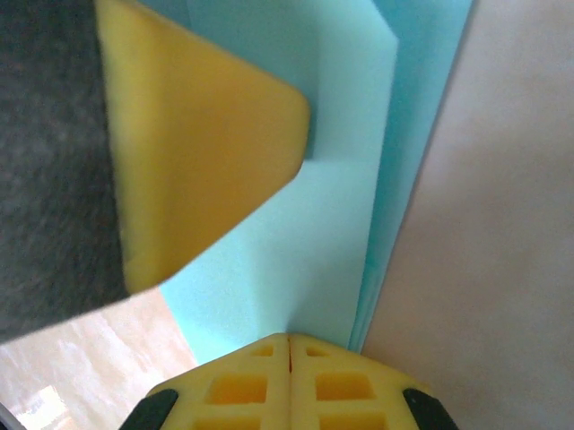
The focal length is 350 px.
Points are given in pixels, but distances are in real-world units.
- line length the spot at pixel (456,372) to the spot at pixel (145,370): 0.11 meters.
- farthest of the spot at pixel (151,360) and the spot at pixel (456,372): The spot at pixel (151,360).
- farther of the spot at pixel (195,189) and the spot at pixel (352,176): The spot at pixel (352,176).
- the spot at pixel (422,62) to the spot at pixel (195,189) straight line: 0.05 meters.
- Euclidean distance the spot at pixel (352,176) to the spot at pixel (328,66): 0.02 meters.
